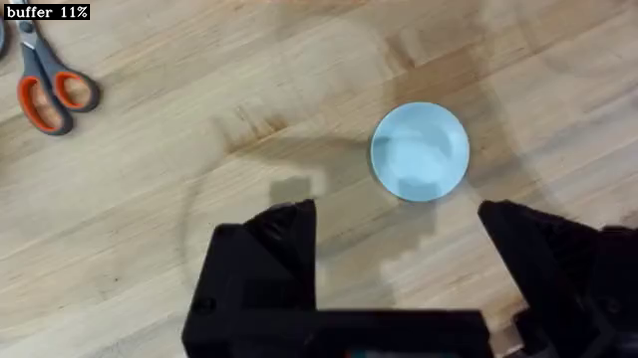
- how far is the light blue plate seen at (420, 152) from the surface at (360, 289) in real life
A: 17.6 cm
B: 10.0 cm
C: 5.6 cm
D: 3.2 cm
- A
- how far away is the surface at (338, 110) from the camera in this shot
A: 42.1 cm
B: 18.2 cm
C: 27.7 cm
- A
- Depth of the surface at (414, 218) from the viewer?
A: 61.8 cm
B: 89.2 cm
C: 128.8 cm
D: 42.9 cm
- D
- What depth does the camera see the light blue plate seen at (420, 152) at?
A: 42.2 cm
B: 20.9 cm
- A
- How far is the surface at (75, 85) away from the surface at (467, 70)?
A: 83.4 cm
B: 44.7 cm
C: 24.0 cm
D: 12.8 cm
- B
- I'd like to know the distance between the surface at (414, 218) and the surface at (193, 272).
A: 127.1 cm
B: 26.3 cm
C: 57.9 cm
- B
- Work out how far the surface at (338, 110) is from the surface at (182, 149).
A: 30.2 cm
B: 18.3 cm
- B
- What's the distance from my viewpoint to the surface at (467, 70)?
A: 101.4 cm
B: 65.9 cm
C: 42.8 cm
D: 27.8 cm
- C
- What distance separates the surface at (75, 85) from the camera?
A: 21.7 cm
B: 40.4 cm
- B
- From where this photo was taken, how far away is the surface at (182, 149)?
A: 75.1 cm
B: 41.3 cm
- B
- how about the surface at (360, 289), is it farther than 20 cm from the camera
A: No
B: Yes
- B
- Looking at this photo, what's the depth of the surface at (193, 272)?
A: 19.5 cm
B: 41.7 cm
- B
